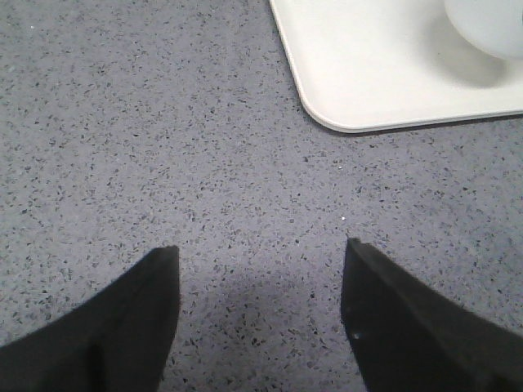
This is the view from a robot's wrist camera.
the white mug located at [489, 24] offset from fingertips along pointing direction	7.3 inches
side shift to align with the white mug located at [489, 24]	right 6.0 inches
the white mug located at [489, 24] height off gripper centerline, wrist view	up 2.9 inches
